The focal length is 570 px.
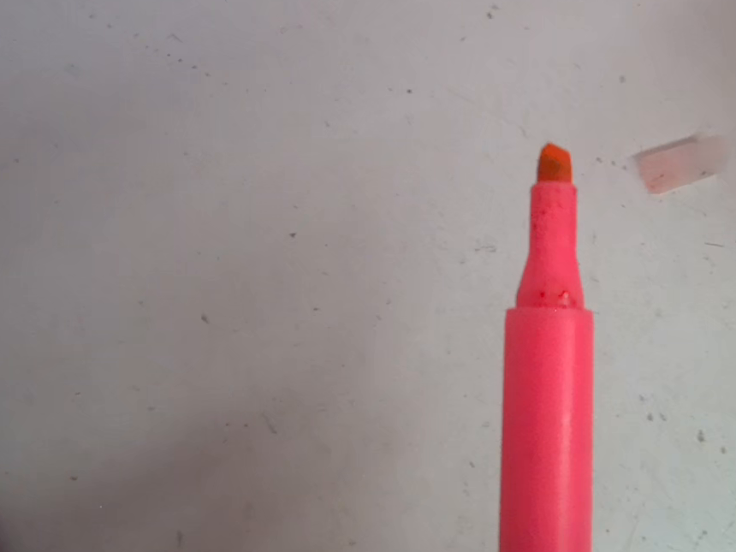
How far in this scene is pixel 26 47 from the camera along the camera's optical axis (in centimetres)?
23.1

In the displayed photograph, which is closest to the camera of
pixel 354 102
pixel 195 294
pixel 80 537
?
pixel 80 537

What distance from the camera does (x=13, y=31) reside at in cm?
23.3

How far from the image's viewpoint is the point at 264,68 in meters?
0.230

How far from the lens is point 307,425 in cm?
18.4

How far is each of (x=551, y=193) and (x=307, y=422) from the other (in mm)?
117

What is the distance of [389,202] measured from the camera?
0.694 ft

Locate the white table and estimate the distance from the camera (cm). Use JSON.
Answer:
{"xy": [64, 93], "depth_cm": 22.5}

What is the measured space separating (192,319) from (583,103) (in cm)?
16.5

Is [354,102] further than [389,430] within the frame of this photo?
Yes

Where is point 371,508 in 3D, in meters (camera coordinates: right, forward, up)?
(0.003, 0.175, -0.064)

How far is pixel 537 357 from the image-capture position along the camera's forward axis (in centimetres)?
8.5

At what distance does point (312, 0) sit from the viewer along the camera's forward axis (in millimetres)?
243

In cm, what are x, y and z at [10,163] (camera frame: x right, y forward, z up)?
(-10.3, 21.6, 3.2)

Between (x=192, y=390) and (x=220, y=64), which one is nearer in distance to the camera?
(x=192, y=390)

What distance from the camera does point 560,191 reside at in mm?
91

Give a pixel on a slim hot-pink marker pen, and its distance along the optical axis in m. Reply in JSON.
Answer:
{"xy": [548, 423], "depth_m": 0.083}

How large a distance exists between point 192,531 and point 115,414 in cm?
3.8

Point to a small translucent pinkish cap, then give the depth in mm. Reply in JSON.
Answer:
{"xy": [680, 164], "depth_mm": 207}

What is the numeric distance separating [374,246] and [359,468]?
0.069 metres
